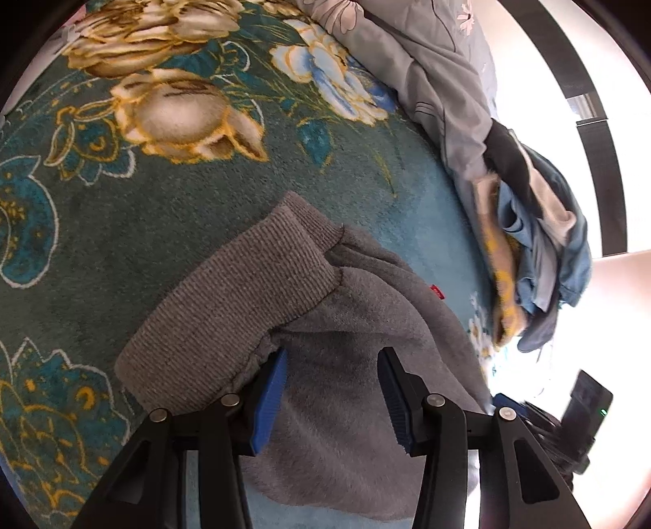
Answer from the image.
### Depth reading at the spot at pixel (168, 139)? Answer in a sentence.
The spot at pixel (168, 139) sits about 4.3 in away.

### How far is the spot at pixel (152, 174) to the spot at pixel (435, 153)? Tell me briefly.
Around 13.9 in, point to point.

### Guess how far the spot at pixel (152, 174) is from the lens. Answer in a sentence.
The depth is 4.1 in.

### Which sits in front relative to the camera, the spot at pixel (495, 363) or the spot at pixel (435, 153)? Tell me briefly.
The spot at pixel (435, 153).

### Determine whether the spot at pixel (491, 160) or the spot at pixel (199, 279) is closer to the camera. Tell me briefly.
The spot at pixel (199, 279).

